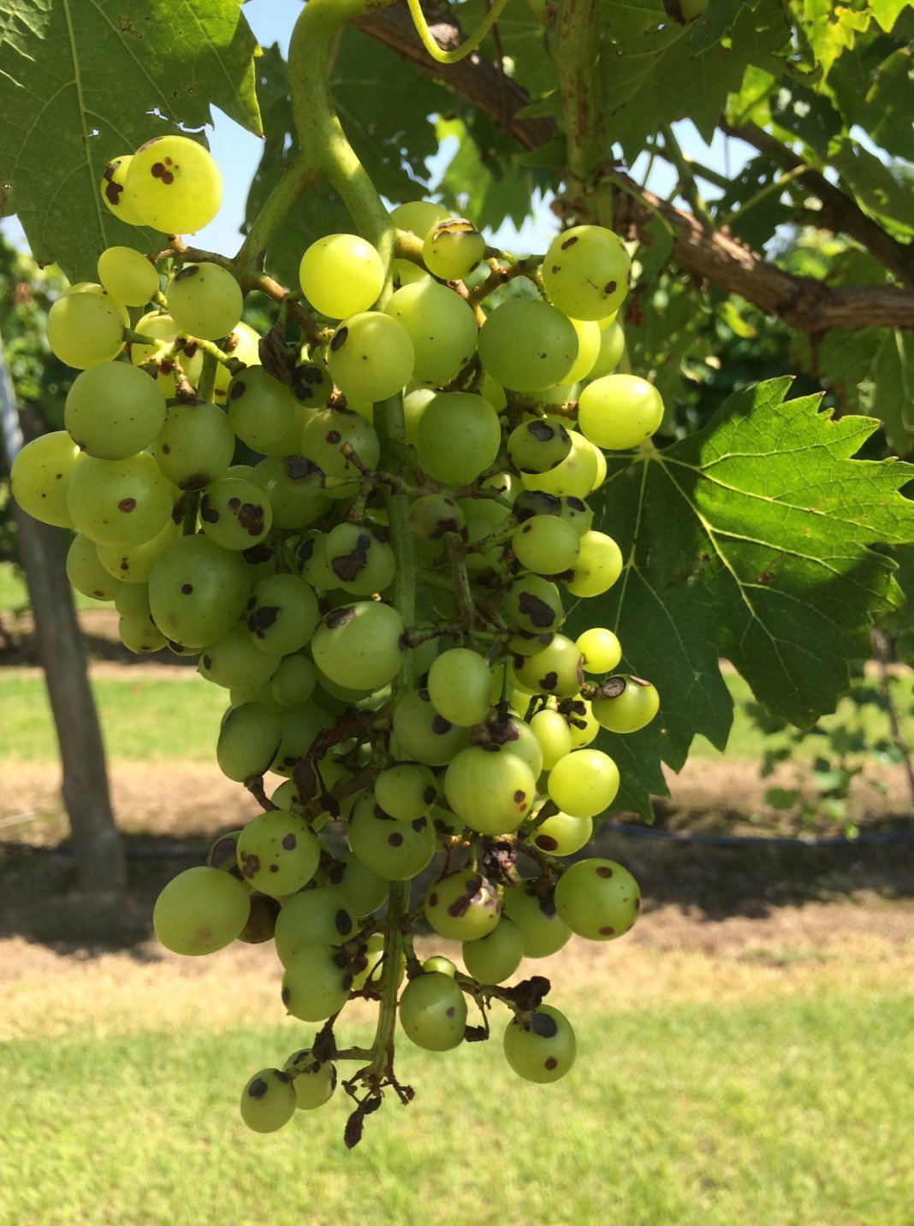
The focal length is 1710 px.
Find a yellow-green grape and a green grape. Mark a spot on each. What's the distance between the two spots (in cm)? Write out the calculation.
Yellow-green grape: pixel (121, 499), depth ≈ 27.0 cm
Green grape: pixel (198, 591), depth ≈ 27.1 cm
Gap in the image plane ≈ 1.9 cm
Depth gap = 27.1 - 27.0 = 0.1 cm
Distance = sqrt(gap in the image plane^2 + depth gap^2) = sqrt(1.9^2 + 0.1^2) = 1.9 cm
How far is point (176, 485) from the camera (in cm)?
27.6
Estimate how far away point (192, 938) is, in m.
0.27
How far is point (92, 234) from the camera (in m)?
0.33
